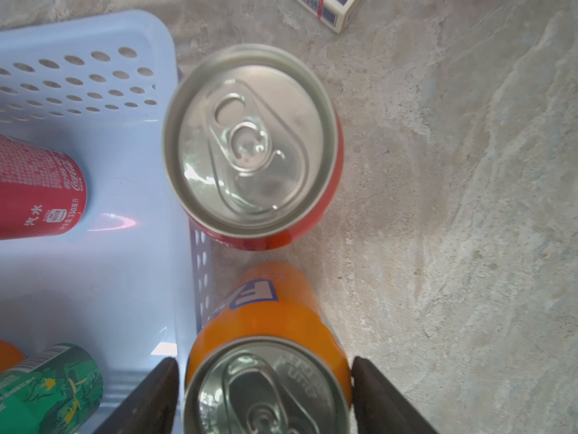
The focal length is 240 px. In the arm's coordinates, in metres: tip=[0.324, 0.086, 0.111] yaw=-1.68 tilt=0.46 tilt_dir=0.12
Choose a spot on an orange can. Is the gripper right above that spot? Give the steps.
Orange can: pixel (265, 319)
Spot straight below the gripper: (265, 368)
Offset right in the picture ≈ 0.001 m
Offset up in the picture ≈ 0.023 m
Picture right, in the arm's axes = (cos(yaw), sin(yaw)) = (cos(-1.68), sin(-1.68)) = (-0.109, -0.994)
Picture up, in the arm's axes = (-sin(yaw), cos(yaw)) = (0.994, -0.109)
Move = offset right · picture right + offset up · picture up = 0.001 · (-0.109, -0.994) + 0.023 · (0.994, -0.109) = (0.023, -0.004) m
Target = tip + move = (0.324, 0.086) + (0.023, -0.004) = (0.347, 0.082) m
Length of the move = √(0.023² + (-0.004)²) = 0.023 m
Lined up (within 0.02 m)? 0.023 ≥ 0.02, so no
